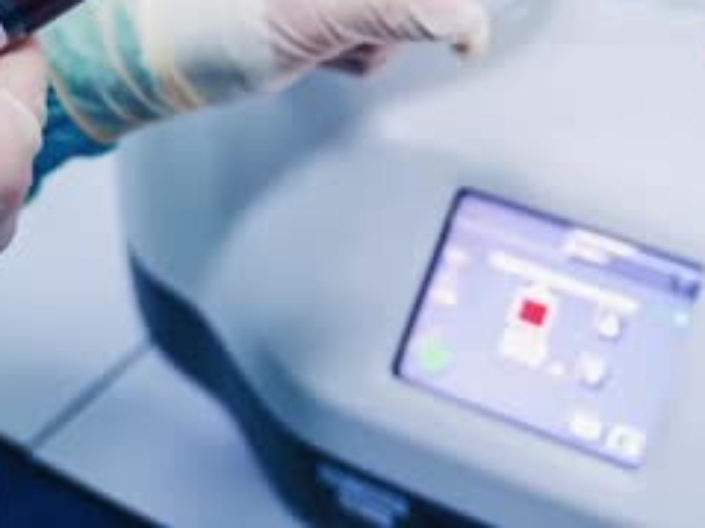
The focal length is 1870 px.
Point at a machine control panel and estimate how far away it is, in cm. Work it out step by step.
Pixel: (550, 325)
Endpoints: (426, 278), (671, 373)
Span in the image = √((671 - 426)² + (373 - 278)²) = 263 px
Actual span ≈ 12.3 cm
Depth = focal length × actual span / span in the image = 1870 × 12.3 / 263 = 87.5 cm
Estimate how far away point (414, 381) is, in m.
0.88
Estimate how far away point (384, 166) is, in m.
0.94
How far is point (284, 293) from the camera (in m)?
0.93
